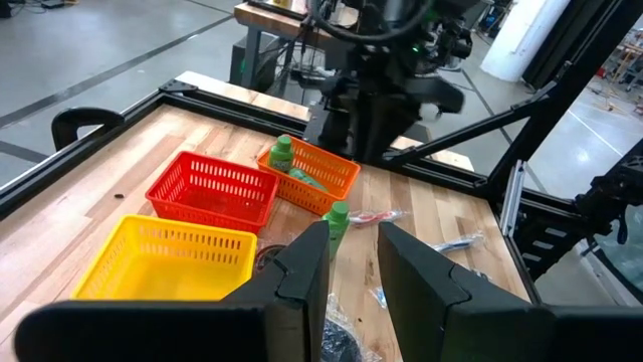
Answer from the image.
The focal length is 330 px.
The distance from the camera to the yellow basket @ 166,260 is 393mm.
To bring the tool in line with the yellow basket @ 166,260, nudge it left.
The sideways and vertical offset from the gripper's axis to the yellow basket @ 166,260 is 202mm left and 165mm down.
